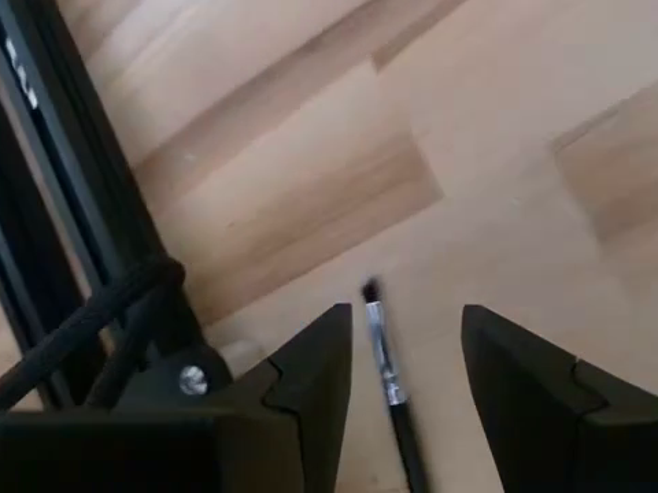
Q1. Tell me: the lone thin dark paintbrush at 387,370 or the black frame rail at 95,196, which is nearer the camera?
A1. Should be the lone thin dark paintbrush.

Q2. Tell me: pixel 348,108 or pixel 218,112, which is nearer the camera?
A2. Should be pixel 348,108.

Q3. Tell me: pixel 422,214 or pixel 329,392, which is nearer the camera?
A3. Should be pixel 329,392.

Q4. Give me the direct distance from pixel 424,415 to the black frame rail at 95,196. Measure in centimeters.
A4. About 14 cm apart.

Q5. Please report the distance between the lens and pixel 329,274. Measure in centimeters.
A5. Pixel 329,274 sits about 14 cm away.

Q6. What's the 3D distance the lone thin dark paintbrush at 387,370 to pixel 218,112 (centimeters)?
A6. About 10 cm.

